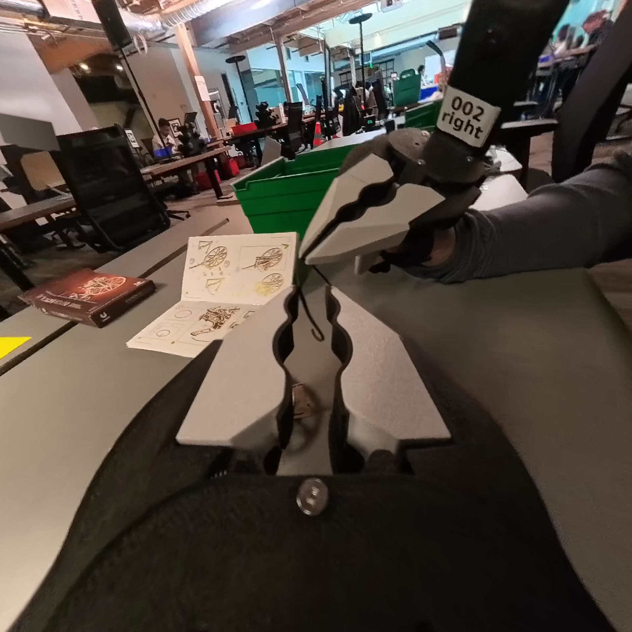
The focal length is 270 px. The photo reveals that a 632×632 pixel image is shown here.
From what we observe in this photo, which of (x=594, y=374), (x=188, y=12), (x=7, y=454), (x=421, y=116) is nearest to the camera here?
(x=594, y=374)

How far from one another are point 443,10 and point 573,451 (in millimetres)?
7190

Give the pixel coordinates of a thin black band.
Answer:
(309, 313)

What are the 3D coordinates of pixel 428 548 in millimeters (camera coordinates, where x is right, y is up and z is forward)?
(19, -39, 44)

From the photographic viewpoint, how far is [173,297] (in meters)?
0.373

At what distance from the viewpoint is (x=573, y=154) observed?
2.611ft

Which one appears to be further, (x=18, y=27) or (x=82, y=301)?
(x=18, y=27)

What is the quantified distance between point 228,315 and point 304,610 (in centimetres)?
29.0

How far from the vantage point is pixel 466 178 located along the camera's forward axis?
181mm

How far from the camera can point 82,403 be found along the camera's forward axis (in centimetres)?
24.1

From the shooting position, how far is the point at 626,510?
0.399 feet

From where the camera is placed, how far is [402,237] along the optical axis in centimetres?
16.2

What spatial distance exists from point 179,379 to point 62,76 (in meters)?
8.151

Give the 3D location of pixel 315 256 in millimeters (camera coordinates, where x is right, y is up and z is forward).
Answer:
(0, 33, 147)

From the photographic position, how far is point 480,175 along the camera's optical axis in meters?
0.184

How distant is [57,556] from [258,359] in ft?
0.602

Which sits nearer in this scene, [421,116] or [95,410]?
[95,410]

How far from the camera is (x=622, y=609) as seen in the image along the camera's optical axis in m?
0.101
